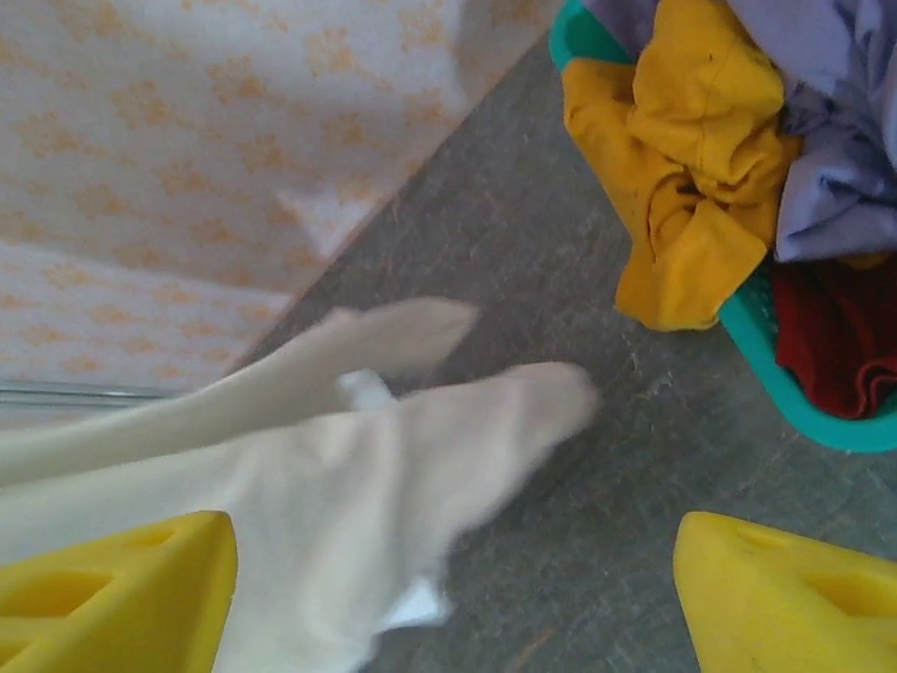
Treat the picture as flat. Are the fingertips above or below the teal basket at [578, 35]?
Below

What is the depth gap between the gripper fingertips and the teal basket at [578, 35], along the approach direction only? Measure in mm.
380 mm

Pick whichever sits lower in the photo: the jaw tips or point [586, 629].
Point [586, 629]

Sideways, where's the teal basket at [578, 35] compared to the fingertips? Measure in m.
Right 0.089 m

